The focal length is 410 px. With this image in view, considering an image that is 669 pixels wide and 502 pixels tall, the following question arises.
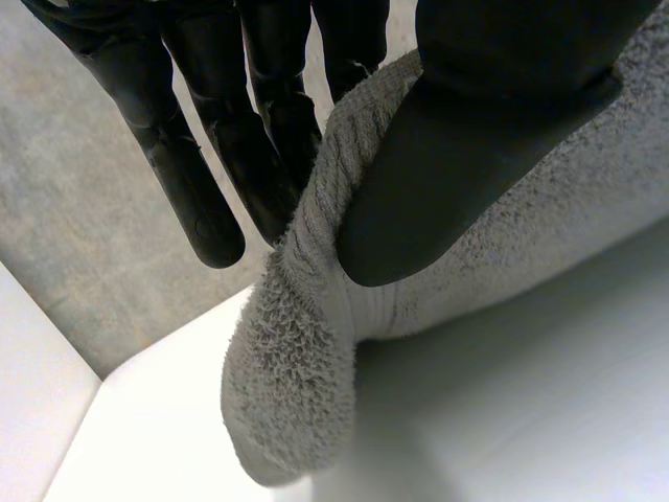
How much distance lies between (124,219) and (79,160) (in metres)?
0.103

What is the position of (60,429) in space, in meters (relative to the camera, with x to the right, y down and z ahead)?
(-0.356, 0.226, 0.526)

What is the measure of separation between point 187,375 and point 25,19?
527 millimetres

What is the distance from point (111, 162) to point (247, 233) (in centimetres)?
22.9

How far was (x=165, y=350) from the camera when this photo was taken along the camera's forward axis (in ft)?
2.080

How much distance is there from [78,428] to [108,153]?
0.392 metres

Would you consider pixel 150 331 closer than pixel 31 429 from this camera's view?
No

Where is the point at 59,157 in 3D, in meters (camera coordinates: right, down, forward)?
(-0.402, -0.141, 0.592)

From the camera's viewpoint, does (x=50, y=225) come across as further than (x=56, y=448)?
Yes

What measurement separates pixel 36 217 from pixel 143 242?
14.9 cm

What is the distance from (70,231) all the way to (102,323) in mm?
153

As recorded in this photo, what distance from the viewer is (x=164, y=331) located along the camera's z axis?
2.240ft

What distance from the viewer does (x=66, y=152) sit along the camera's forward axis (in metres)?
0.594

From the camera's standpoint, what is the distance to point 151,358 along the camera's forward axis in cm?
63.4

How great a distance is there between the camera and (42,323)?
1.972ft

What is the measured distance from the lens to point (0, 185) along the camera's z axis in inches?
22.74

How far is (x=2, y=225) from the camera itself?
0.587 metres

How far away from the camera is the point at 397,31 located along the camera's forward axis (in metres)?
0.705

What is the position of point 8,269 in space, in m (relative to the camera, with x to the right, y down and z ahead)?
(-0.481, 0.022, 0.598)

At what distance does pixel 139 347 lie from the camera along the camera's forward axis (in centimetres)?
67.4

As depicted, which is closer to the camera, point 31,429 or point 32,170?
point 31,429
